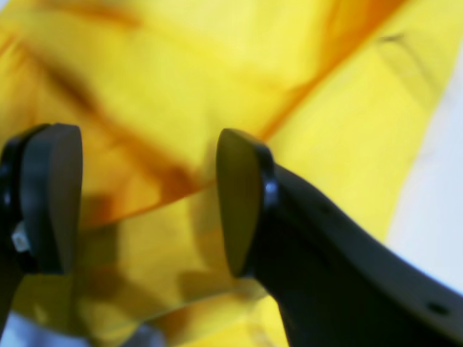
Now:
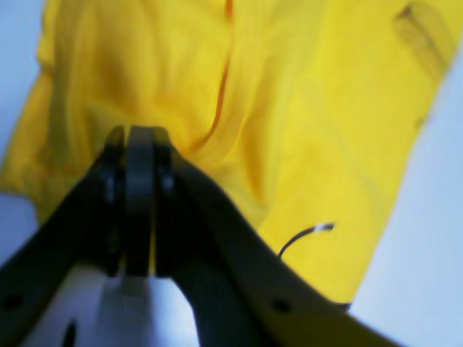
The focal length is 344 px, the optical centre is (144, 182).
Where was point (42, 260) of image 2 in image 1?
on the gripper
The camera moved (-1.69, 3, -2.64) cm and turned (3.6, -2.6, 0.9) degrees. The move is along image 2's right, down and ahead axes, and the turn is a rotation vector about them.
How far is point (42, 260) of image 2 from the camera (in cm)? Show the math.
Same point in image 1: it moves with the camera, so can't triangulate
Estimated depth ≈ 6.8 cm
